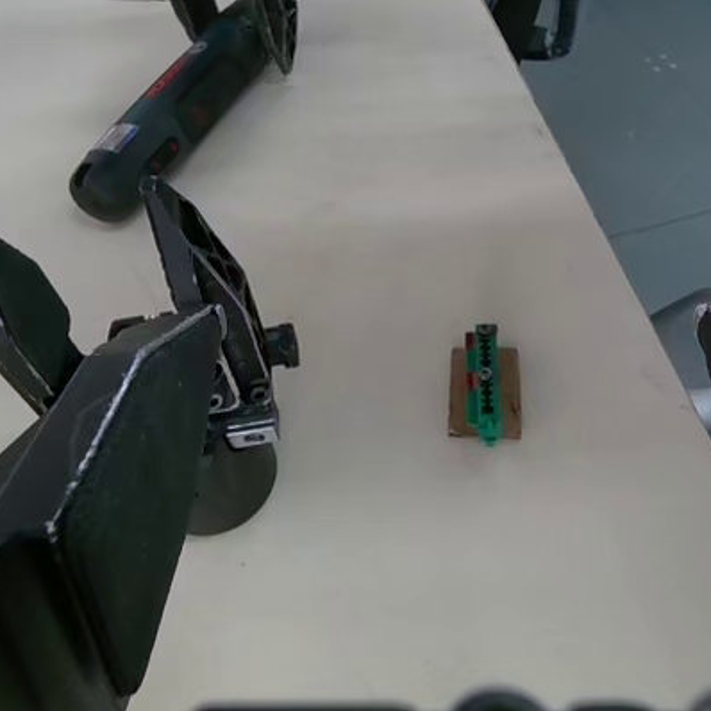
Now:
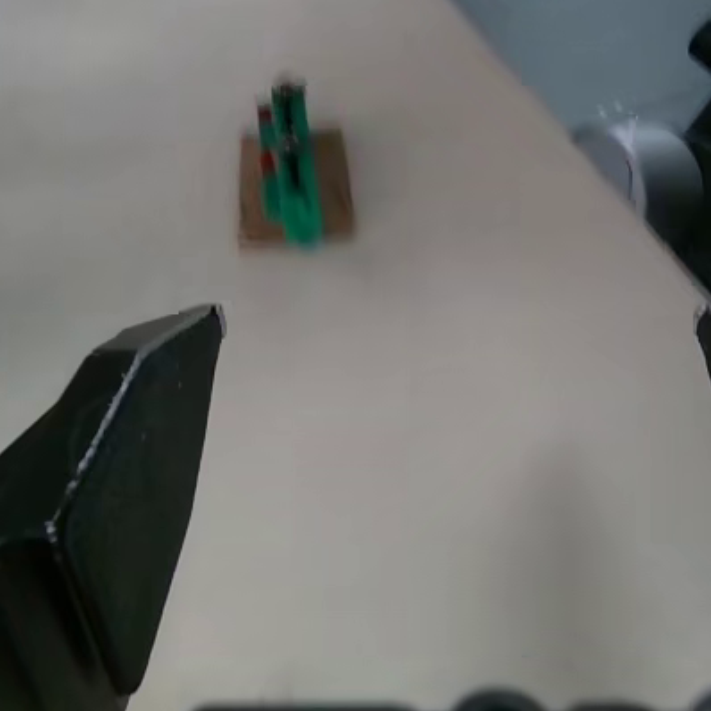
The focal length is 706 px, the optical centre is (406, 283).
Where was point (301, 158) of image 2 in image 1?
[492, 383]
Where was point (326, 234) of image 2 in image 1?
[504, 439]
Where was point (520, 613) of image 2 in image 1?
out of view
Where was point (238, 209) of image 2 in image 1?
[448, 411]
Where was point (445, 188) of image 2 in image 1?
[584, 412]
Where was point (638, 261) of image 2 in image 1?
[708, 489]
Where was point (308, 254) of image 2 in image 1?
[490, 452]
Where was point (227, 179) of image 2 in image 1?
[442, 386]
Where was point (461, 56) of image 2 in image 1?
[608, 296]
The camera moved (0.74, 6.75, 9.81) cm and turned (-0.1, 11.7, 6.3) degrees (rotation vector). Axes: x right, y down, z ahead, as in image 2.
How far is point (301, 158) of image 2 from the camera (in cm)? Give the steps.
Match in image 1: (492, 383)
Lens distortion: small
Without the rotation = (492, 383) rotated by (0.1, -11.7, -6.3) degrees = (358, 379)
Shift in y = 379 - 158 = 221 px
Pixels from centre = 379 - 283 = 96 px
Depth = (focal length · move down - pixels from centre · move ahead) / shift = (706 · 6.75 - 96 · 9.81) / 221 = (4765.5 - 941.76) / 221 = 3823.74 / 221 = 17.3 cm
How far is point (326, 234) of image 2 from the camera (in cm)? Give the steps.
Match in image 1: (504, 439)
Lens distortion: small
Without the rotation = (504, 439) rotated by (0.1, -11.7, -6.3) degrees = (376, 433)
Shift in y = 433 - 234 = 199 px
Pixels from centre = 433 - 283 = 150 px
Depth = (focal length · move down - pixels from centre · move ahead) / shift = (706 · 6.75 - 150 · 9.81) / 199 = (4765.5 - 1471.5) / 199 = 3294 / 199 = 16.6 cm
